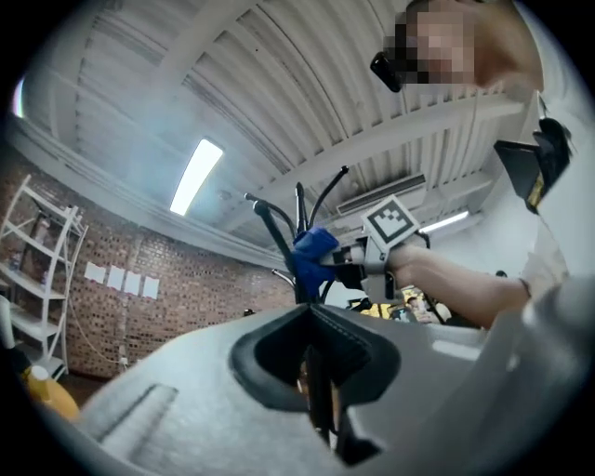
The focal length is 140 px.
The spot at x=296, y=112 is how far from the camera (inches)?
39.9 in
How much farther off is the spot at x=249, y=240 than the spot at x=196, y=212 (inches)?
38.0 in
Where along the depth axis is the spot at x=186, y=196, counting from the camera (inches)?
43.2 in
How much further from the camera does the spot at x=214, y=182 appear to be than the spot at x=372, y=141 (inches)?
19.4 in
So is the spot at x=389, y=212 further from the camera than 10 in, would you say? (yes/no)
no
Distance, the spot at x=196, y=212 to the spot at x=214, y=182 (inches)?
33.5 in
How far do you reckon the spot at x=249, y=240 is from the spot at x=389, y=212 (inches)?
123.9 in
